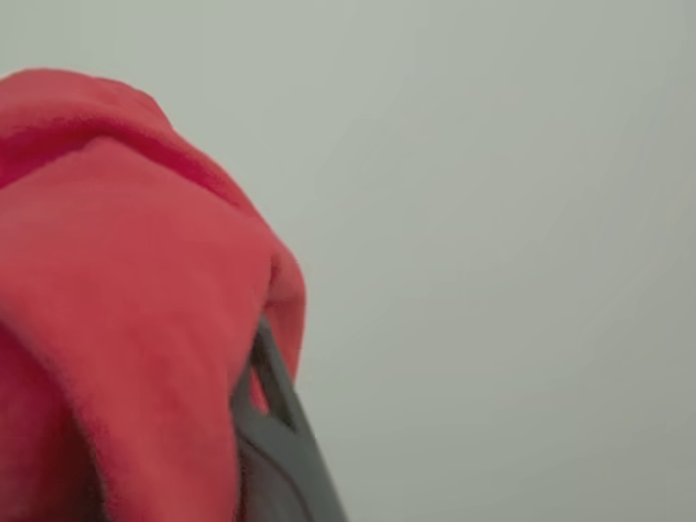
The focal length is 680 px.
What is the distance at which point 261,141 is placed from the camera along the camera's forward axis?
1.644ft

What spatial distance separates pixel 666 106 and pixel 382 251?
247mm

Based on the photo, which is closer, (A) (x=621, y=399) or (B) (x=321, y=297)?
(B) (x=321, y=297)

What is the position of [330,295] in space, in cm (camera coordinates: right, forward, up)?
(-1.6, 54.0, -2.7)

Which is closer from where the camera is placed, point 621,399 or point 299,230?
point 299,230

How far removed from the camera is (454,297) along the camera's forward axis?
564 mm

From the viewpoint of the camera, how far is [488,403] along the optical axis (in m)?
0.595

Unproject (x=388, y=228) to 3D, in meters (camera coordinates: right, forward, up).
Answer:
(0.029, 0.539, 0.026)

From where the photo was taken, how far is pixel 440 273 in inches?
21.94

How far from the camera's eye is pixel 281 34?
0.488m

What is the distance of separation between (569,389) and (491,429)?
0.243ft

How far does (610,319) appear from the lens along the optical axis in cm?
60.1

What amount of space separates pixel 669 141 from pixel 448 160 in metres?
0.179

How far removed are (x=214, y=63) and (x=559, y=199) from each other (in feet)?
0.953

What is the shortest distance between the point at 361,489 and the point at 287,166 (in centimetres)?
28.6

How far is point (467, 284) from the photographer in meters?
0.565

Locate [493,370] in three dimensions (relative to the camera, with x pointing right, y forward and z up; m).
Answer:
(0.119, 0.588, -0.092)

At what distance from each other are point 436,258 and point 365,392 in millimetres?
125

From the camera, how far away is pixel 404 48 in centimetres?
51.1

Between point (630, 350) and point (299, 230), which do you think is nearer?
point (299, 230)

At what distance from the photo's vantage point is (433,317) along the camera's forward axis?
564mm
